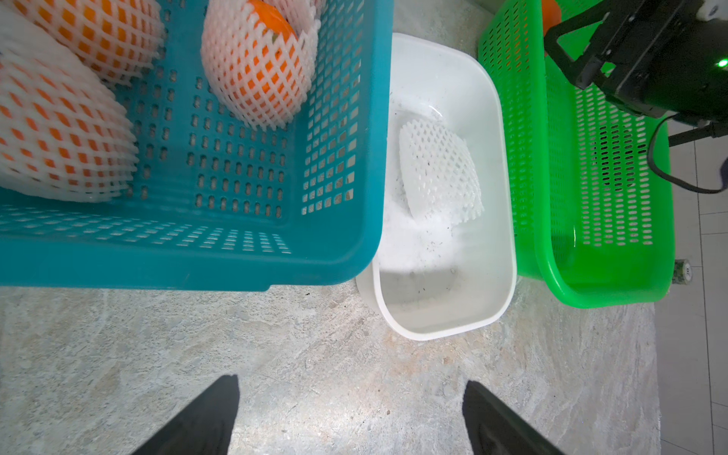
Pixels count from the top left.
Reaching the blue basket seen at (246, 209) means the fingers travel 9.2 centimetres to the left, 1.0 centimetres up and 14.4 centimetres forward.
